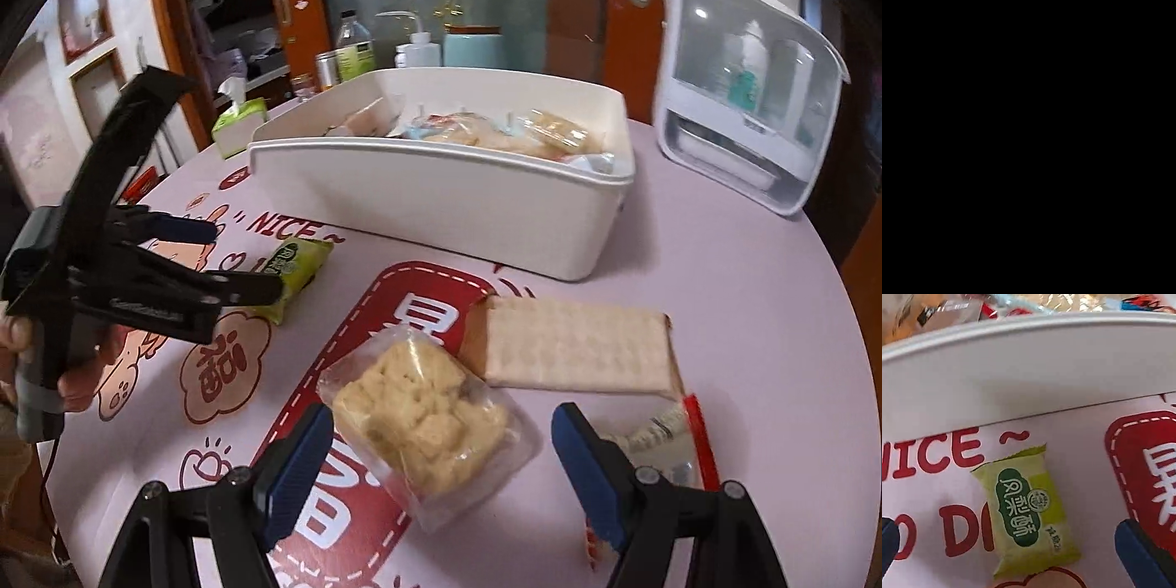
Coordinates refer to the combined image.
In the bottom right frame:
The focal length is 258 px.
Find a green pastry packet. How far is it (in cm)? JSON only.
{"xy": [1027, 512], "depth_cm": 13.5}
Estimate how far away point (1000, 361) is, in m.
0.125
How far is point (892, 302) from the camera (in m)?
0.243
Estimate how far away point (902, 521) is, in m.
0.152
